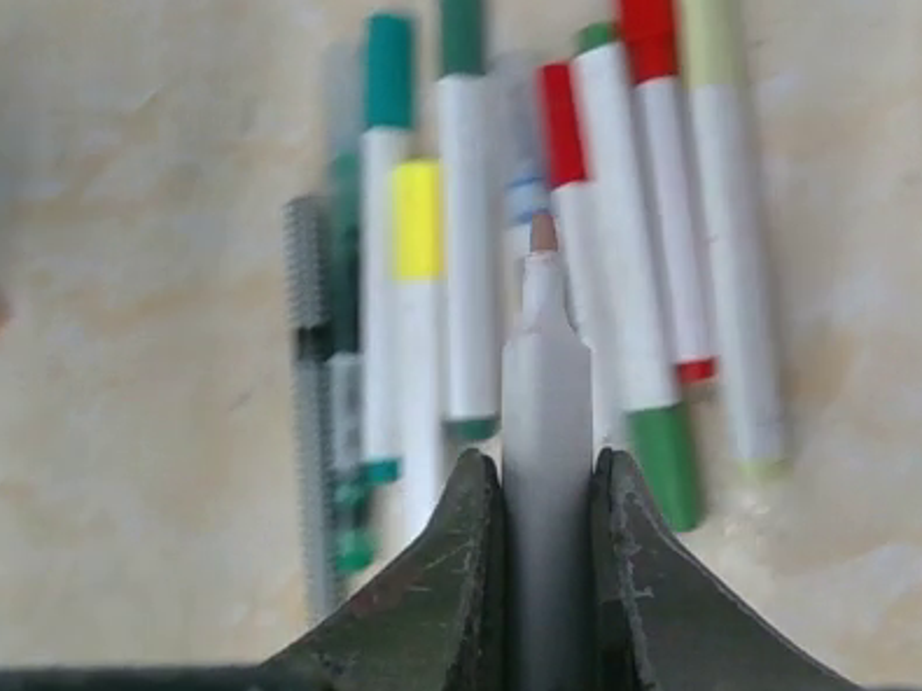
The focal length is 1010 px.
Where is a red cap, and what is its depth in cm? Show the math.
Position in the image: (556, 82)
Endpoints: (556, 63), (569, 184)
Size in pixels = sqrt((569 - 556)**2 + (184 - 63)**2) = 122 px
Actual size ~ 3.0 cm
Distance from the camera = focal length * actual size / size in pixels = 1010 * 3.0 / 122 = 24.8 cm
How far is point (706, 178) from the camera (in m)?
0.236
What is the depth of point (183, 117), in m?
0.296
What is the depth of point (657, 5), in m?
0.235
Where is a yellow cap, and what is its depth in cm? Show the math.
Position in the image: (411, 185)
Endpoints: (414, 159), (419, 278)
Size in pixels = sqrt((419 - 414)**2 + (278 - 159)**2) = 119 px
Actual size ~ 3.1 cm
Distance from the camera = focal length * actual size / size in pixels = 1010 * 3.1 / 119 = 26.3 cm
